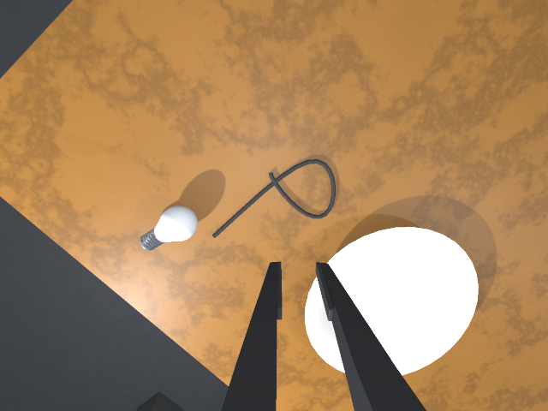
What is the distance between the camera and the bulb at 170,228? 18.9 centimetres
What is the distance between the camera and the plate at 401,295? 25.3 centimetres
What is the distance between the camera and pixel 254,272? 24.0 centimetres
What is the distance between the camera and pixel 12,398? 125.7 centimetres
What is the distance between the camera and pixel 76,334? 117.6 centimetres
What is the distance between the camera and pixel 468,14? 19.0 centimetres
